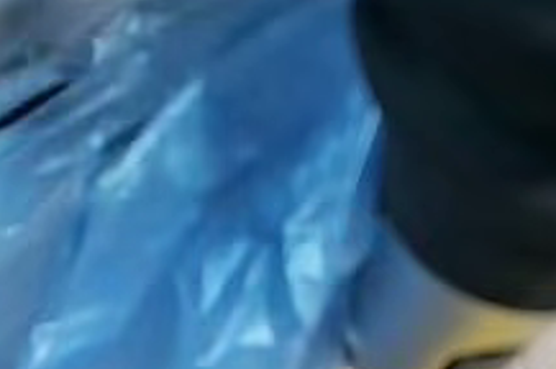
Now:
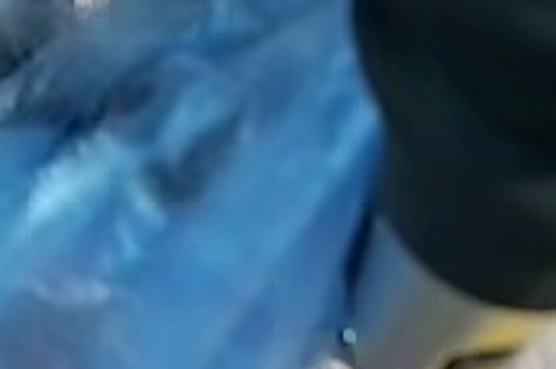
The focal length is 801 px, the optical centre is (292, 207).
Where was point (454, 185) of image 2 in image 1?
on the gripper
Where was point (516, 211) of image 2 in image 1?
on the gripper
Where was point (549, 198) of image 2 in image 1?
on the gripper
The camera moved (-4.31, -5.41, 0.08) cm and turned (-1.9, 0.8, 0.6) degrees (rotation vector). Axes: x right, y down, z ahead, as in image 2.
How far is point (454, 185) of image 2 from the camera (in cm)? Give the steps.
In image 1: it moves with the camera, so can't triangulate
Estimated depth ≈ 8.6 cm
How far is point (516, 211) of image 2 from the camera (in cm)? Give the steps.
In image 1: it moves with the camera, so can't triangulate
Estimated depth ≈ 8.4 cm
